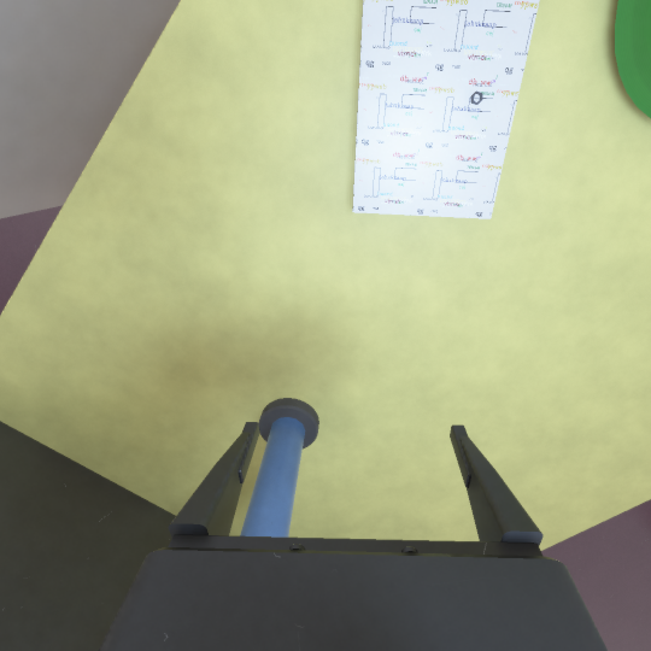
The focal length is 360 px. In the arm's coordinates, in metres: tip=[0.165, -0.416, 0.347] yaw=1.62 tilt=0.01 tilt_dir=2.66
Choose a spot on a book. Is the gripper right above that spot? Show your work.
Book: at (432, 105)
Going straight down, the gripper lands at: (354, 255)
Error right in the picture ≈ 0.074 m
Error up in the picture ≈ 0.152 m
Picture right, in the arm's axes = (cos(yaw), sin(yaw)) = (cos(1.62), sin(1.62)) = (-0.049, 0.999)
Picture up, in the arm's axes = (-sin(yaw), cos(yaw)) = (-0.999, -0.049)
Move = error right * picture right + error up * picture up = 0.074 * (-0.049, 0.999) + 0.152 * (-0.999, -0.049) = (-0.155, 0.066) m
Goal = tip + move = (0.165, -0.416) + (-0.155, 0.066) = (0.010, -0.350) m
Distance to move = sqrt((-0.155)^2 + 0.066^2) = 0.168 m
Lined up (within 0.02 m)? 0.168 >= 0.02, so no
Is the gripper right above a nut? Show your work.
Nut: at (480, 100)
Going straight down, the gripper lands at: (354, 255)
Error right in the picture ≈ 0.118 m
Error up in the picture ≈ 0.155 m
Picture right, in the arm's axes = (cos(yaw), sin(yaw)) = (cos(1.62), sin(1.62)) = (-0.049, 0.999)
Picture up, in the arm's axes = (-sin(yaw), cos(yaw)) = (-0.999, -0.049)
Move = error right * picture right + error up * picture up = 0.118 * (-0.049, 0.999) + 0.155 * (-0.999, -0.049) = (-0.161, 0.110) m
Goal = tip + move = (0.165, -0.416) + (-0.161, 0.110) = (0.004, -0.306) m
Distance to move = sqrt((-0.161)^2 + 0.110^2) = 0.195 m
Lined up (within 0.02 m)? 0.195 >= 0.02, so no
